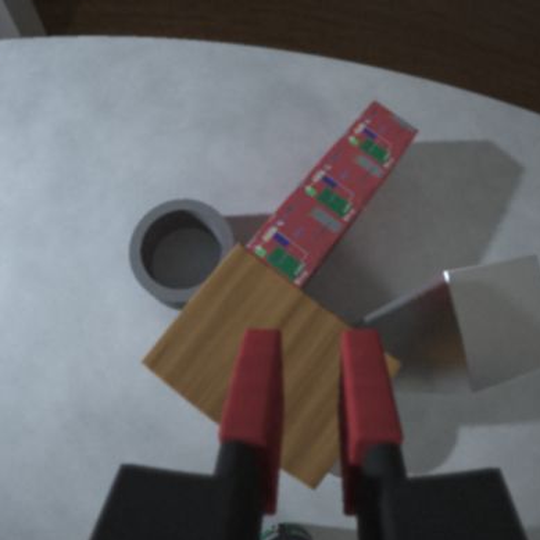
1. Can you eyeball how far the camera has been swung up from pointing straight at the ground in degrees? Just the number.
15
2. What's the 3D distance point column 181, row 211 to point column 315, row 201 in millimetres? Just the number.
129
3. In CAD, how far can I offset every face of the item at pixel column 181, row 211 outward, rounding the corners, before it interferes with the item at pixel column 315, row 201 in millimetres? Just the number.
5
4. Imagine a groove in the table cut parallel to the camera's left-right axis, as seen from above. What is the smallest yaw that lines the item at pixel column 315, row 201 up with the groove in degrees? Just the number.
52
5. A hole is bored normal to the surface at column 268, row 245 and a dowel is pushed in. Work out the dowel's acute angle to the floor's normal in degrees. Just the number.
0
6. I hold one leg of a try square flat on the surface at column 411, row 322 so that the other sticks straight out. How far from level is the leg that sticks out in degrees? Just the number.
0
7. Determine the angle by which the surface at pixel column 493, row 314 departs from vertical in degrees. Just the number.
90
